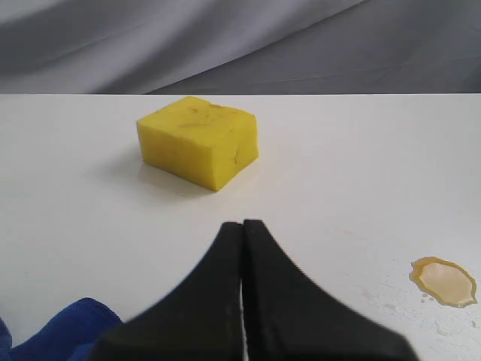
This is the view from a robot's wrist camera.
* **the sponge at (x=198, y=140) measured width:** 0.148 metres
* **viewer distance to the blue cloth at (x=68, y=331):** 0.252 metres
